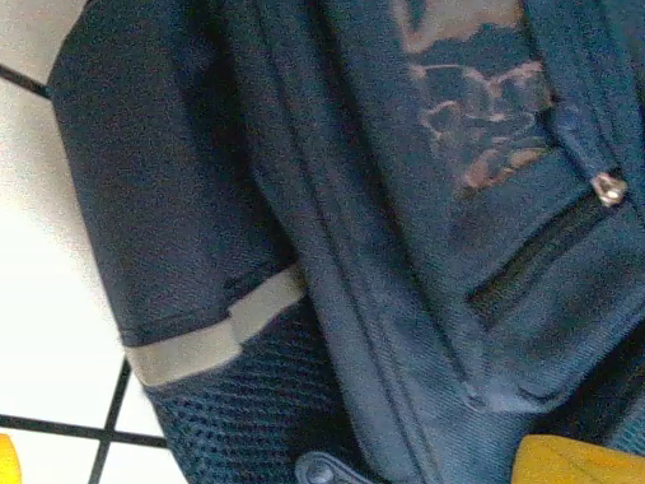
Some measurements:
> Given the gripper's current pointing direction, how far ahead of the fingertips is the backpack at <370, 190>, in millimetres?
About 60 millimetres.
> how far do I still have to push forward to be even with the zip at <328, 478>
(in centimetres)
3.7 centimetres forward.
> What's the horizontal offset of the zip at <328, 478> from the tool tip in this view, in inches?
From here, 0.8 inches to the right.
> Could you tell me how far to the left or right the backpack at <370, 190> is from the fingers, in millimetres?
Best guess: 28 millimetres to the right.
